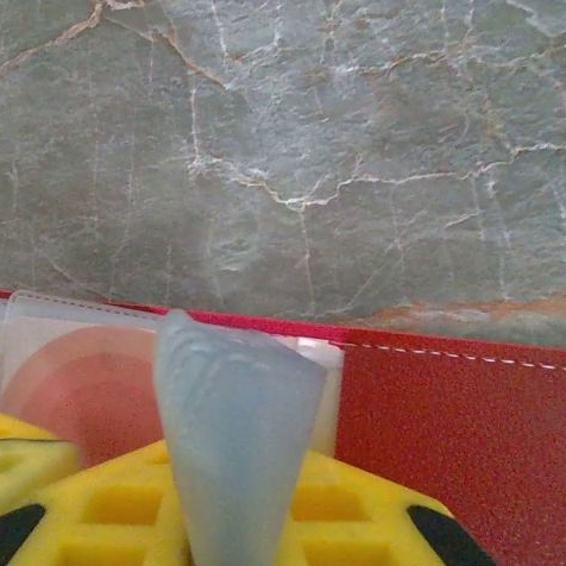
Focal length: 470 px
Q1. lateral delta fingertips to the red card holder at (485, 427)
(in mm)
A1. right by 48 millimetres

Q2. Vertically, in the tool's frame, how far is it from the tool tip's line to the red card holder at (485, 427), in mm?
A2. up by 11 millimetres

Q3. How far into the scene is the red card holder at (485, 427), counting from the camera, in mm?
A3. roughly 85 millimetres

